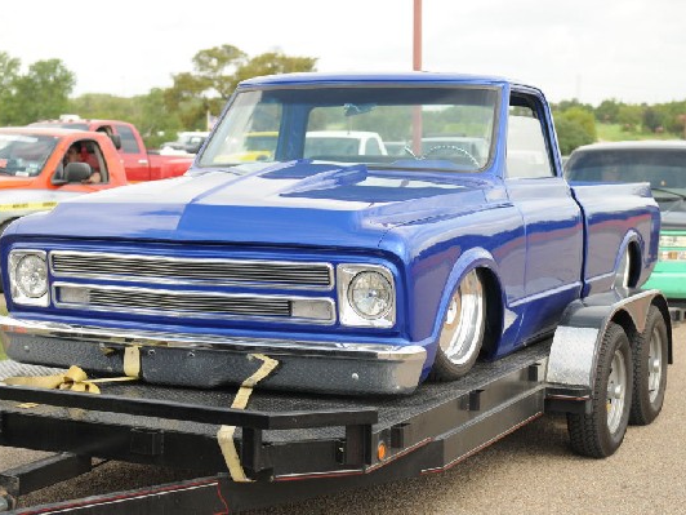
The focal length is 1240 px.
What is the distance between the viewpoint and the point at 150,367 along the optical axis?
4.97 meters

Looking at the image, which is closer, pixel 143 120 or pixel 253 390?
pixel 253 390

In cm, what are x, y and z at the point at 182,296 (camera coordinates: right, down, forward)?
(-64, 15, 493)

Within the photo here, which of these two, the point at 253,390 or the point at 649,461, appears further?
the point at 649,461

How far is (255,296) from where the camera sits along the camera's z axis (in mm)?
4802

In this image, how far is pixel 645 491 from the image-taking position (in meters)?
6.04

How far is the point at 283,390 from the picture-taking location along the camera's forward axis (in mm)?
4814

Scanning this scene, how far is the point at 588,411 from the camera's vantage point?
622 cm

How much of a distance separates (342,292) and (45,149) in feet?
32.0

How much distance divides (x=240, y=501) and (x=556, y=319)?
9.35 ft

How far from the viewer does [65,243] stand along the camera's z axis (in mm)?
5146

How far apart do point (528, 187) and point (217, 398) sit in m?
2.42

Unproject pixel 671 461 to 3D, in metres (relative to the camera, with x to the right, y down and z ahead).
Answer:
(1.75, 1.09, 6.64)

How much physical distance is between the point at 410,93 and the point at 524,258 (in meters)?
1.06

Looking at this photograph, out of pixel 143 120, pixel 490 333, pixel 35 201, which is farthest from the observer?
pixel 143 120

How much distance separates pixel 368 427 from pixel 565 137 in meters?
56.8

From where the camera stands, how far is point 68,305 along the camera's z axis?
205 inches

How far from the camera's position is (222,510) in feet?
14.4

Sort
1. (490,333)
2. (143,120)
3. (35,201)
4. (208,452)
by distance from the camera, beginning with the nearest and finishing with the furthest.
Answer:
(208,452), (490,333), (35,201), (143,120)

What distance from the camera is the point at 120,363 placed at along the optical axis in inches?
199

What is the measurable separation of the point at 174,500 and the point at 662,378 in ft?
13.9

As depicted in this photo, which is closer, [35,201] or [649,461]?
[649,461]

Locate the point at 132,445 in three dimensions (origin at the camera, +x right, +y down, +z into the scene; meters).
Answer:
(-0.76, 0.68, 4.47)
